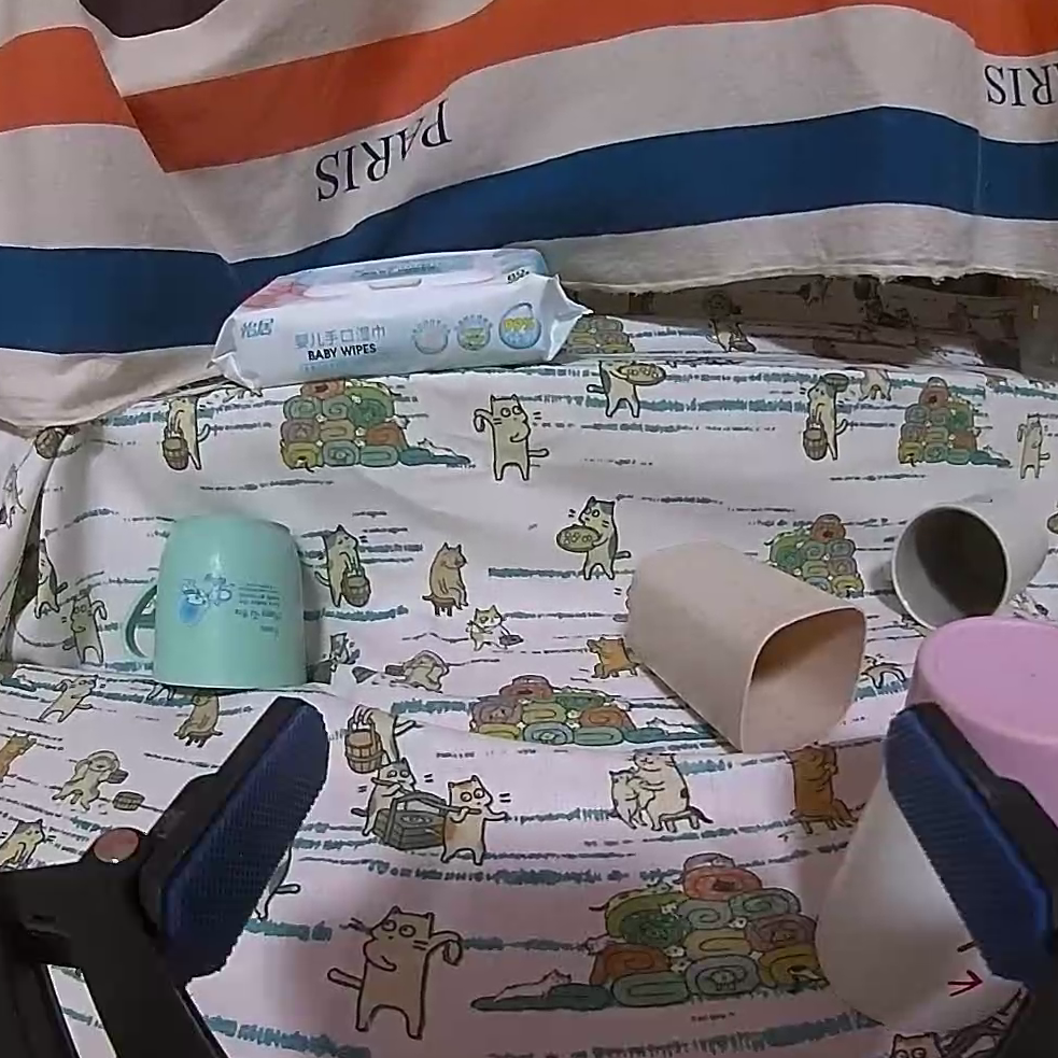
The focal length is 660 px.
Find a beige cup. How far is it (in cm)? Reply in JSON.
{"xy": [751, 646], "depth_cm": 25.1}
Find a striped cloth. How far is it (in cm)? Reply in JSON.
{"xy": [201, 47], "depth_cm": 28.4}
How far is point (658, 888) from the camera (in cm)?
20.3
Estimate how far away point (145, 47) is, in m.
0.28
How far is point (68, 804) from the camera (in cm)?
20.4
